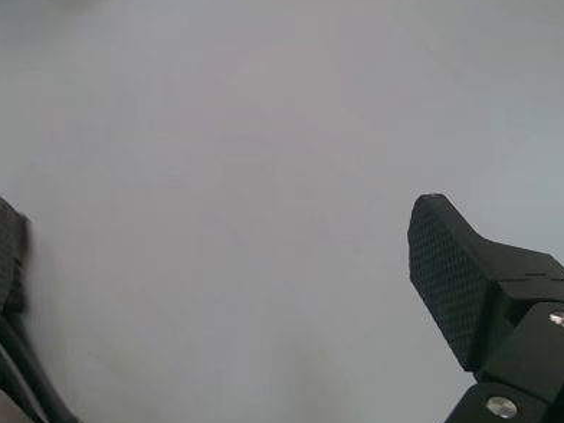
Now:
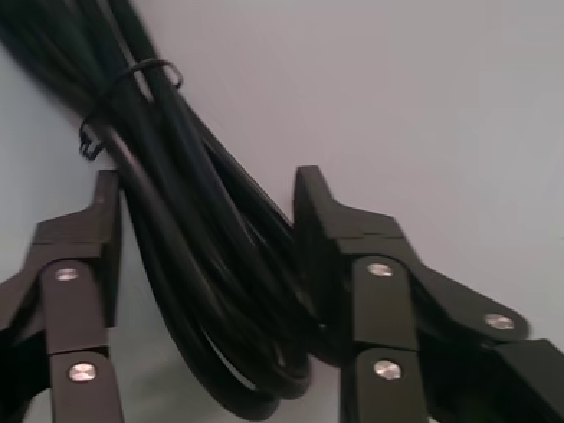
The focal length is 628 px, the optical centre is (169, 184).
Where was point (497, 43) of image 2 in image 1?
[344, 298]
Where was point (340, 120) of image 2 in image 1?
[244, 380]
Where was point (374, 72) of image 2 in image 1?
[262, 336]
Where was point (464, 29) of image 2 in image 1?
[319, 290]
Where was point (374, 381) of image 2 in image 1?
on the gripper
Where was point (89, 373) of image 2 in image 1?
on the gripper
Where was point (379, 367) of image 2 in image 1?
on the gripper
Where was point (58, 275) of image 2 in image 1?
on the gripper
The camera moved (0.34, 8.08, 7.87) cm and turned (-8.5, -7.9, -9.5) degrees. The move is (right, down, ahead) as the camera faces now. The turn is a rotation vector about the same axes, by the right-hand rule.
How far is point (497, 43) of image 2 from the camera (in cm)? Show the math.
Match in image 1: (344, 298)
Lens distortion: small
With the camera's turn undone = (344, 298) rotated by (8.5, 7.9, 9.5) degrees = (422, 242)
Parallax in y = 242 - 43 = 199 px
Pixels from centre = 242 - 184 = 58 px
Depth = (focal length * move down - pixels from centre * move ahead) / parallax = (628 * 8.08 - 58 * 7.87) / 199 = (5074.24 - 456.46) / 199 = 4617.78 / 199 = 23.2 cm
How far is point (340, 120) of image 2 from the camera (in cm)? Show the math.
Match in image 1: (244, 380)
Lens distortion: small
With the camera's turn undone = (244, 380) rotated by (8.5, 7.9, 9.5) degrees = (304, 302)
Parallax in y = 302 - 120 = 182 px
Pixels from centre = 302 - 184 = 118 px
Depth = (focal length * move down - pixels from centre * move ahead) / parallax = (628 * 8.08 - 118 * 7.87) / 182 = (5074.24 - 928.66) / 182 = 4145.58 / 182 = 22.8 cm
